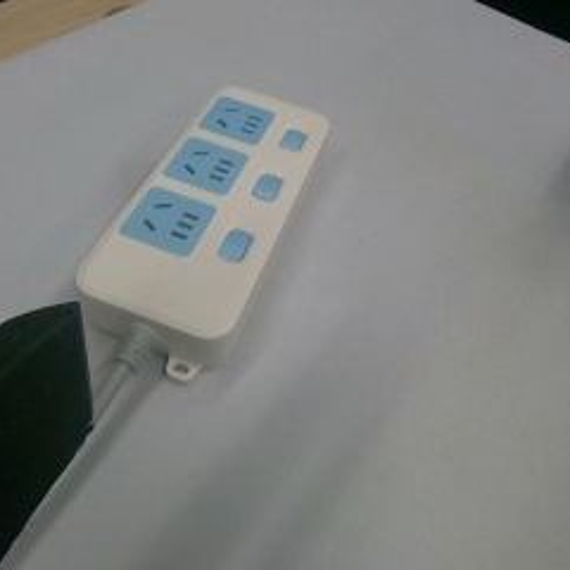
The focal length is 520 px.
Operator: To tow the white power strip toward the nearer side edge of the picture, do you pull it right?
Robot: No
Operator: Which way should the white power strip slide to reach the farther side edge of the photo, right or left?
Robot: Right
